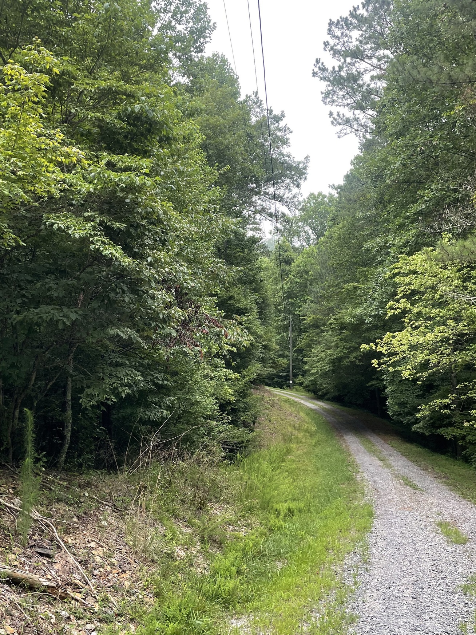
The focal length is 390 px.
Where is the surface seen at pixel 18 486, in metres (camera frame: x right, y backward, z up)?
(-3.28, -5.63, -2.51)

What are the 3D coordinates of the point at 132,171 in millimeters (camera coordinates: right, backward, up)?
(-1703, -6044, 2338)

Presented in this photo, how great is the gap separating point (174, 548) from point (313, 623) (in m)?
2.37

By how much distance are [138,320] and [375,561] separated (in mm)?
5360

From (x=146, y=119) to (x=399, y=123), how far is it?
1193 cm

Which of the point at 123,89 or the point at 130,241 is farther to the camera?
the point at 123,89

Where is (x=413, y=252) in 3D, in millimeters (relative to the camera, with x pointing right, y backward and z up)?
(6134, -13948, 2301)

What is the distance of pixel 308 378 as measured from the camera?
31511 mm

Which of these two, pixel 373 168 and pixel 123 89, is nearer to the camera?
pixel 123 89

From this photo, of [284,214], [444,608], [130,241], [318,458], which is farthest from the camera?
[284,214]

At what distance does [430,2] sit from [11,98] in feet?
45.8

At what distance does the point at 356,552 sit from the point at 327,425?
613 inches

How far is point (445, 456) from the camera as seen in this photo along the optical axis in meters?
15.3

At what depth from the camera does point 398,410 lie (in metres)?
18.9

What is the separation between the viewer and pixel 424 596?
5106mm

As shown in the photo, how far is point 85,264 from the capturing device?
604 cm

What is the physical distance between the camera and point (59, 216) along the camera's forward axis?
5033 mm

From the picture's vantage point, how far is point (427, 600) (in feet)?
16.4

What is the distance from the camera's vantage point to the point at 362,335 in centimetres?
2093

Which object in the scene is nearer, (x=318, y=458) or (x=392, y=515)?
(x=392, y=515)

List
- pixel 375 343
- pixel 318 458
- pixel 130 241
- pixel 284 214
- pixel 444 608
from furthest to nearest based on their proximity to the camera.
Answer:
1. pixel 284 214
2. pixel 375 343
3. pixel 318 458
4. pixel 130 241
5. pixel 444 608

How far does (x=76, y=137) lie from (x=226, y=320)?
4922mm

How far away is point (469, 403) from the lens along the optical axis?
45.1 feet
